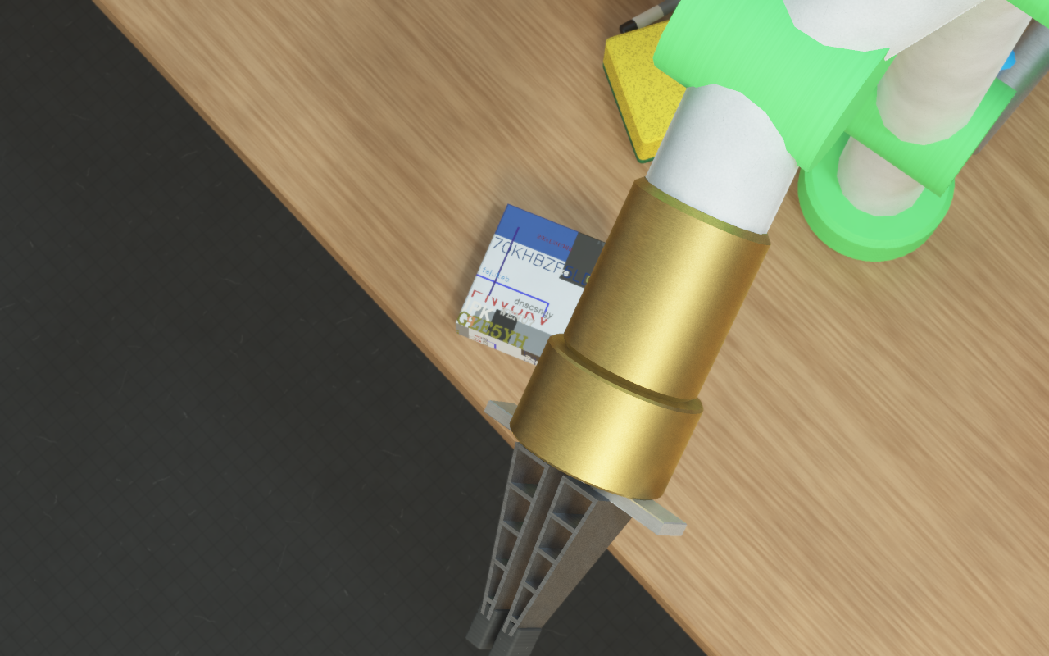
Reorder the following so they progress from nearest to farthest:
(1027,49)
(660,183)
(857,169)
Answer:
(660,183)
(857,169)
(1027,49)

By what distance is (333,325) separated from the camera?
2163mm

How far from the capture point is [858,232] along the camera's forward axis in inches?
46.07

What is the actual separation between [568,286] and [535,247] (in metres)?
0.031

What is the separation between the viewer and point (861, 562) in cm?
115.5

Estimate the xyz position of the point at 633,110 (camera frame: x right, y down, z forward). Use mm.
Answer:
(66, -132, 1183)

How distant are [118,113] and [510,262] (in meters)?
1.164

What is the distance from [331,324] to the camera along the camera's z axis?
2.163 metres

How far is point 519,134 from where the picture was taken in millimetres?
1220

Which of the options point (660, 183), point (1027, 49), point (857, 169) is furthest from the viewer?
point (1027, 49)

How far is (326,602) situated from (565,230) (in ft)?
3.291

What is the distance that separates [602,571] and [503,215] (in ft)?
3.223

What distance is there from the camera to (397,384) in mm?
2147

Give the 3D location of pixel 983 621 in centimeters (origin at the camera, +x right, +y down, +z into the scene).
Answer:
(27.0, 17.3, 114.7)

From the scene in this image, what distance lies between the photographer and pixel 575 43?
1236mm

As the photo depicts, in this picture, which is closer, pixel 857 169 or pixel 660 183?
pixel 660 183

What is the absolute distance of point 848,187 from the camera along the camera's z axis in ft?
3.809

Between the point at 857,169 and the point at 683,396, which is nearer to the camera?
the point at 683,396

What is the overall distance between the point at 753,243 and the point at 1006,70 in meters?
0.505

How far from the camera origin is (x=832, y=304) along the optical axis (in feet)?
3.920

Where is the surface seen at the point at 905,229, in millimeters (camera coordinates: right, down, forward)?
(229, -59, 1171)

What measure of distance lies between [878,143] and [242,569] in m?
1.201
